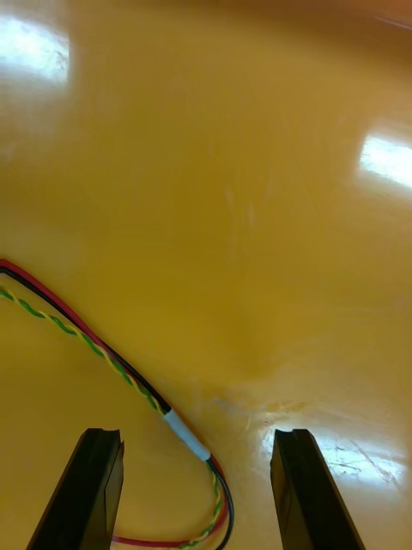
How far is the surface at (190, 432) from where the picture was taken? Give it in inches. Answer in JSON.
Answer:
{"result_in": 5.0}
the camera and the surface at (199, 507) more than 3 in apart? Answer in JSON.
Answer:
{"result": true}
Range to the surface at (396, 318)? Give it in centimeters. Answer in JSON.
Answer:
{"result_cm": 11.4}
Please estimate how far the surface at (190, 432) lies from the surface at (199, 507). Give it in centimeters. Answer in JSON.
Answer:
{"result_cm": 3.7}
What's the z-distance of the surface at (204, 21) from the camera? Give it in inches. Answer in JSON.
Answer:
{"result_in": 3.6}
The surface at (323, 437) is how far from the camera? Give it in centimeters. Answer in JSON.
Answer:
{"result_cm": 12.7}
